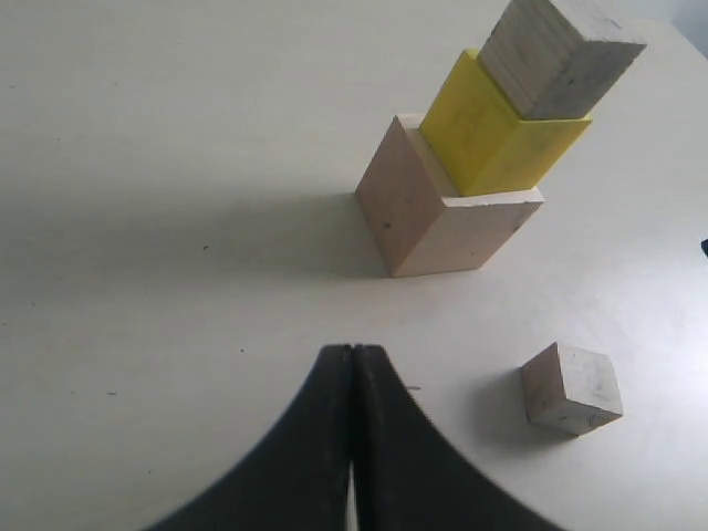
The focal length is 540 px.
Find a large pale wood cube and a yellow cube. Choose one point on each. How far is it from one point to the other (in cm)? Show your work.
Large pale wood cube: pixel (443, 221), depth ~ 32.8 cm
Yellow cube: pixel (492, 133), depth ~ 29.7 cm
Offset across the image ~ 5.2 cm
Depth offset = 32.8 - 29.7 = 3.1 cm
Straight-line distance = sqrt(offset across the image**2 + depth offset**2) = sqrt(5.2**2 + 3.1**2) = 6.1 cm
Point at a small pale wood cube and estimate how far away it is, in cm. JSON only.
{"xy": [572, 387], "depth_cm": 32.0}
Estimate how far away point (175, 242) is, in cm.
32.9
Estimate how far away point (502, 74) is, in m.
0.289
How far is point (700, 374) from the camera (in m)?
0.425
